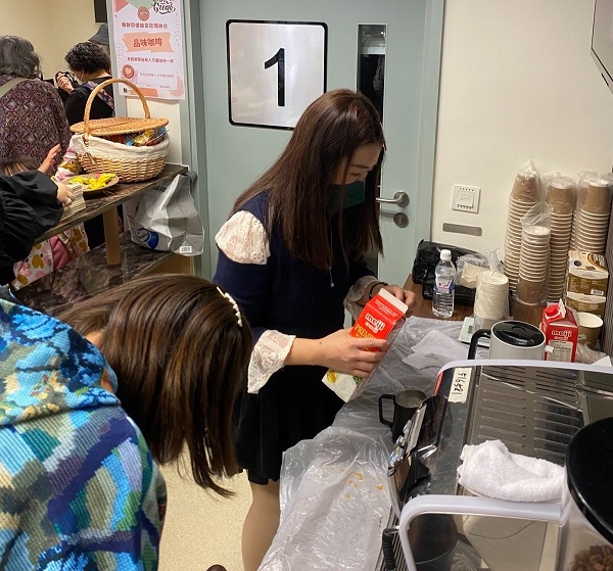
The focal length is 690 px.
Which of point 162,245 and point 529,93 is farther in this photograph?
point 162,245

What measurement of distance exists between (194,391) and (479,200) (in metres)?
1.63

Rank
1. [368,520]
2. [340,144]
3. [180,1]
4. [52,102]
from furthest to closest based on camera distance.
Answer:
[52,102] → [180,1] → [340,144] → [368,520]

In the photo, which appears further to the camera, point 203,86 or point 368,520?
point 203,86

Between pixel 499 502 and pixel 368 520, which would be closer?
pixel 499 502

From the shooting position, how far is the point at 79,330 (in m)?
0.89

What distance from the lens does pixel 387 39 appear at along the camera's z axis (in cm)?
239

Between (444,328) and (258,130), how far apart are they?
1295 mm

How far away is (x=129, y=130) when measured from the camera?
2.61 meters

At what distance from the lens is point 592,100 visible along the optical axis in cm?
204

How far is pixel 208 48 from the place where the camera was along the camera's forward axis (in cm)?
270

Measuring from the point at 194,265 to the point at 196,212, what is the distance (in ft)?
0.94

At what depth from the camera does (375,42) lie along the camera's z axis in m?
2.44

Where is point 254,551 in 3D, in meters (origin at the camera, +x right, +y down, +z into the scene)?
(-0.13, 0.67, 1.74)

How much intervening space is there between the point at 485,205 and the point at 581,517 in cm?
175

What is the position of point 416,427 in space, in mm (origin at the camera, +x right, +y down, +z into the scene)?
(163, 211, 1028)

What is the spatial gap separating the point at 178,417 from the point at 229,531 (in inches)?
60.9

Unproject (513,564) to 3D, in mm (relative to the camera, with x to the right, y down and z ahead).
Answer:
(260, 350, 868)

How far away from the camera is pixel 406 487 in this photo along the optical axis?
0.92m

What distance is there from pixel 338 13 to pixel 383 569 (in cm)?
198

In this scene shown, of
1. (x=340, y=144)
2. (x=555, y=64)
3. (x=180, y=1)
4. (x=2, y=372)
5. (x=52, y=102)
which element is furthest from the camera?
(x=52, y=102)

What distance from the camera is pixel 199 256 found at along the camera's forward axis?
3051 millimetres

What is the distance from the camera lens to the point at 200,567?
2.12 meters
